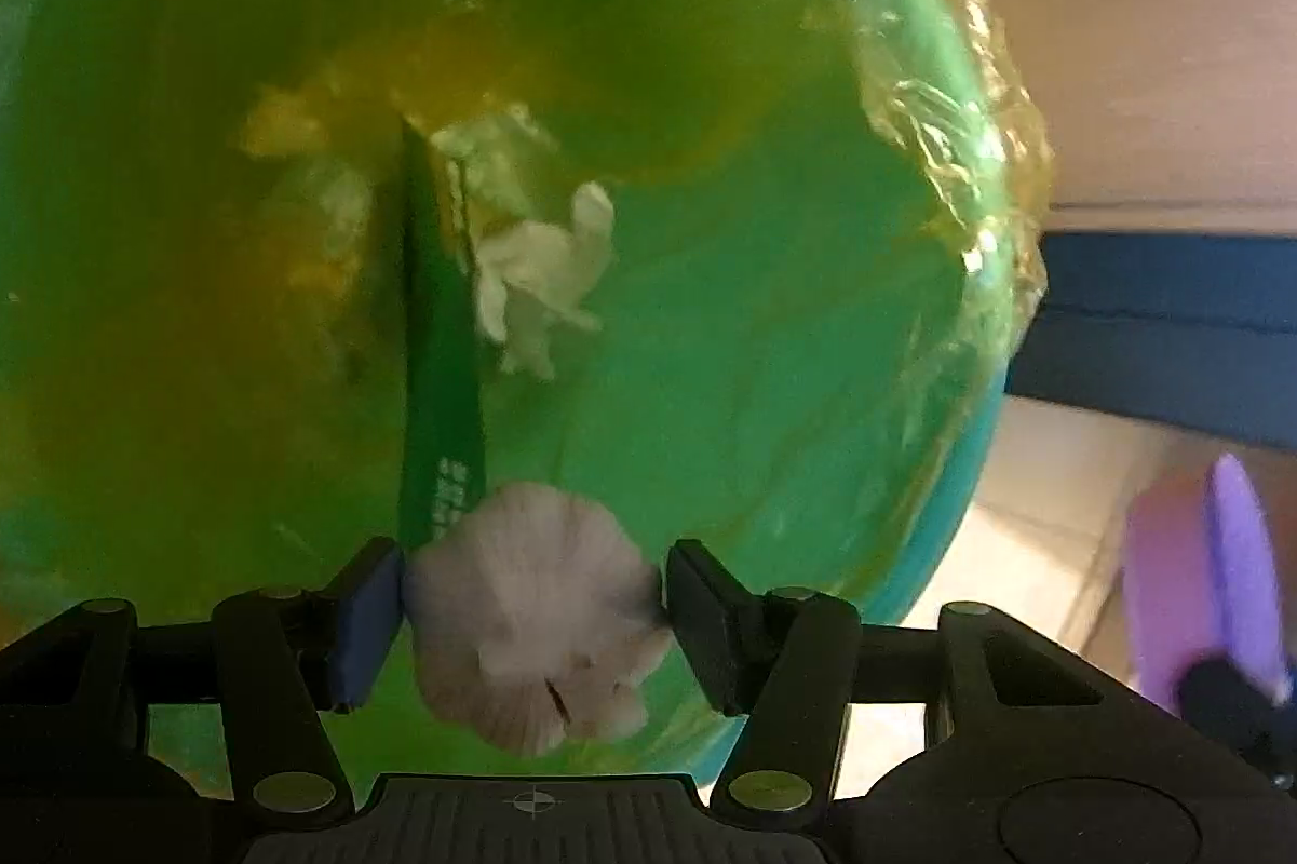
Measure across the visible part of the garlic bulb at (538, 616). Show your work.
Physical size ≈ 4.1 cm
Edge pixels: (413, 642), (657, 593)
Size in pixels = √((657 - 413)² + (642 - 593)²) = 249 px
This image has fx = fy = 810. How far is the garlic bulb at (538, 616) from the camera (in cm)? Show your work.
Distance = focal length × physical size / size in pixels = 810 × 4.1 / 249 = 13.3 cm
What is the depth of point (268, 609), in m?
0.095
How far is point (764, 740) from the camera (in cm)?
6.8
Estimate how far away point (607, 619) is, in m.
0.127
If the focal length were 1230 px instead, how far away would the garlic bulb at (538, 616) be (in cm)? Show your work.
Distance = focal length × physical size / size in pixels = 1230 × 4.1 / 249 = 20.3 cm
